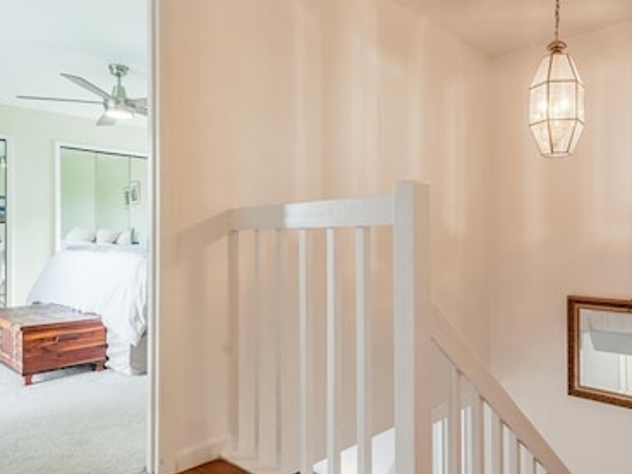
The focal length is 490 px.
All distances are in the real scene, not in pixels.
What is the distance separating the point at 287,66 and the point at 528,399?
276 cm

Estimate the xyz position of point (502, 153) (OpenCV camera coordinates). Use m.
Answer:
(1.40, -0.63, 3.45)

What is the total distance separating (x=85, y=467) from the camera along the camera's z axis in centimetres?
213

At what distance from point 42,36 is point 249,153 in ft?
8.86

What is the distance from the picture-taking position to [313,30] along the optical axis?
2.38m

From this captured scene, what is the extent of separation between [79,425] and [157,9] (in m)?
1.98

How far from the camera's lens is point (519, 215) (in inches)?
132

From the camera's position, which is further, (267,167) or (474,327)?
(474,327)

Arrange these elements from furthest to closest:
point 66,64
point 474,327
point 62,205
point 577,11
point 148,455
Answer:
1. point 62,205
2. point 66,64
3. point 474,327
4. point 577,11
5. point 148,455

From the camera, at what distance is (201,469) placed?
1898mm

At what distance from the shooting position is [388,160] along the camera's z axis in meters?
2.76

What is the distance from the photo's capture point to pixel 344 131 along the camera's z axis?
2518 millimetres

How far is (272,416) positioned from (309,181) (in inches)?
41.3

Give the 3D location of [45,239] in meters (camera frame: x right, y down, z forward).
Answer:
(-2.99, 0.02, 6.21)

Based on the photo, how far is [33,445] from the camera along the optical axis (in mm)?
2405

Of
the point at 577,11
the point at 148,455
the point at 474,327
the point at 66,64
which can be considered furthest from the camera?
the point at 66,64

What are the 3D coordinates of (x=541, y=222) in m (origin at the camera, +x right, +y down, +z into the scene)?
(1.61, -0.10, 3.22)

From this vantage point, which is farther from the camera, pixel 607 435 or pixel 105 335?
pixel 105 335

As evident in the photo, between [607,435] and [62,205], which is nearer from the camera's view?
[607,435]

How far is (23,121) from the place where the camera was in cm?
606

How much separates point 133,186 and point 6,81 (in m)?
2.18

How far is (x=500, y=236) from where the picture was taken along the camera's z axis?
11.4 ft

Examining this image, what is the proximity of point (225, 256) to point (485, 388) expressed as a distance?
3.67 feet
